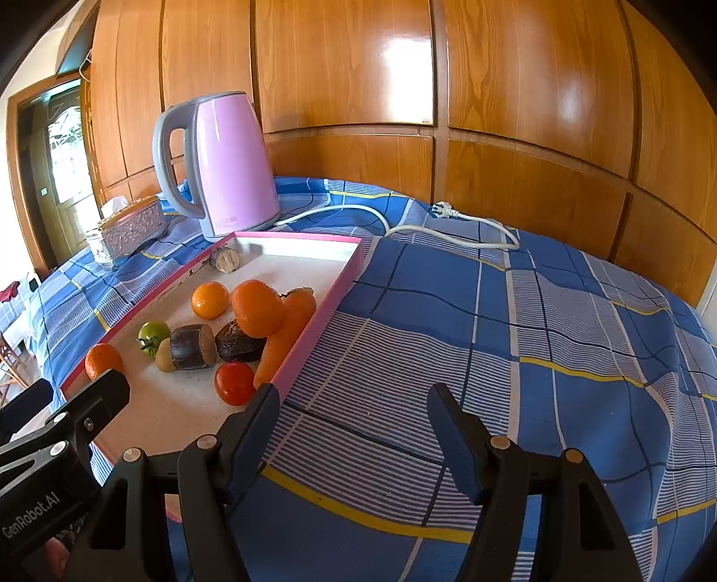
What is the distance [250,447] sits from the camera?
0.08 meters

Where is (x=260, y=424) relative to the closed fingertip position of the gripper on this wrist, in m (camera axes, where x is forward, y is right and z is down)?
(-0.041, -0.034, 0.003)

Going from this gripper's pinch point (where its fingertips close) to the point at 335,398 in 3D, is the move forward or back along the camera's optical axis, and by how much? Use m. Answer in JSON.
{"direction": "forward", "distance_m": 0.049}

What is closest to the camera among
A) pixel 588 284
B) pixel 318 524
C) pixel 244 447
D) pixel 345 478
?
pixel 244 447

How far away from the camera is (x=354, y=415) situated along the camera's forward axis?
0.17m

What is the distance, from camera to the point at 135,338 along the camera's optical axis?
213 millimetres

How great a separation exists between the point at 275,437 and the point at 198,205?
0.37 m

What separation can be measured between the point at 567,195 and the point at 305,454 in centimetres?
54.1

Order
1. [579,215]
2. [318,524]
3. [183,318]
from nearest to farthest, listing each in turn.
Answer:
1. [318,524]
2. [183,318]
3. [579,215]

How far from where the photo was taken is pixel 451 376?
0.19 m

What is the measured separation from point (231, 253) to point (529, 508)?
369 mm

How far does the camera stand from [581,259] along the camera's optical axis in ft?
1.11

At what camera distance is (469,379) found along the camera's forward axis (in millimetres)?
189

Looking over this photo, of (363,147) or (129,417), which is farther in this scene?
(363,147)

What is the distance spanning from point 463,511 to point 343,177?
1.800 feet

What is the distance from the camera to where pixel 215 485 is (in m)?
0.06

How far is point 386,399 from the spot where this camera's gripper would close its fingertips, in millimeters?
58

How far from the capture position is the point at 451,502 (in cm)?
11.8

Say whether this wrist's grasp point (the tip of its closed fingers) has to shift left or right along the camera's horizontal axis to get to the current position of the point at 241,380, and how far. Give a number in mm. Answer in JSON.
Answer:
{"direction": "left", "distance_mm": 71}

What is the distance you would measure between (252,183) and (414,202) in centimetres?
27.2

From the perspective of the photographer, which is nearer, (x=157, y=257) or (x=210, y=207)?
(x=210, y=207)

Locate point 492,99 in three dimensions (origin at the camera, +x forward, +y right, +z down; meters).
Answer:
(0.308, 0.229, -0.350)

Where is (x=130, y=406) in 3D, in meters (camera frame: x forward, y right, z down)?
(0.156, -0.178, 0.076)

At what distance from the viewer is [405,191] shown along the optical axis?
0.48 meters

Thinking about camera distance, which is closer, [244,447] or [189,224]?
[244,447]

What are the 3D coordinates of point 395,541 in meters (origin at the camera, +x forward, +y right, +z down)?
(0.103, 0.021, 0.117)

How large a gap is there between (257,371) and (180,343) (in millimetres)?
67
